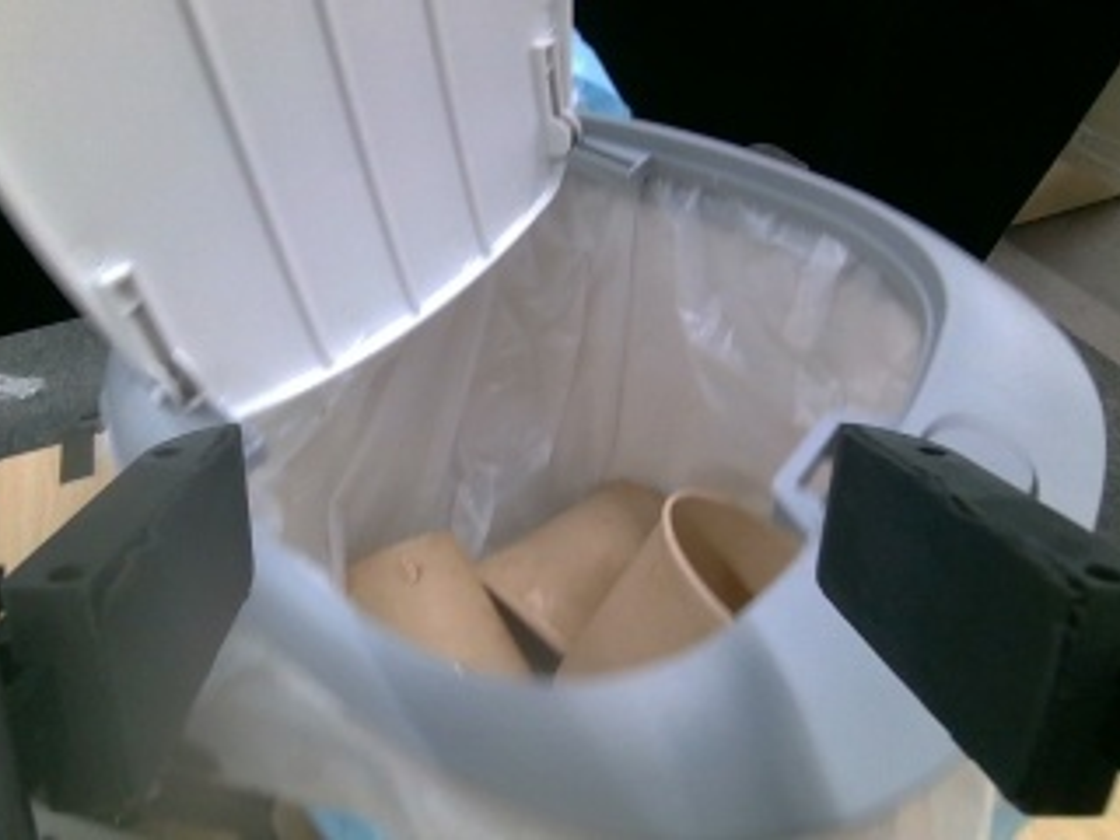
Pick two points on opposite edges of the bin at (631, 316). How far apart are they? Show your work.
Real size ≈ 20.9 cm
Edge pixels: (106, 418), (1100, 418)
Size in pixels = 1100 − 106 = 994 px
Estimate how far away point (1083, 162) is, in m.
1.388
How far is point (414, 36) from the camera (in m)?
0.196
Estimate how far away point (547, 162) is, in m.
0.249
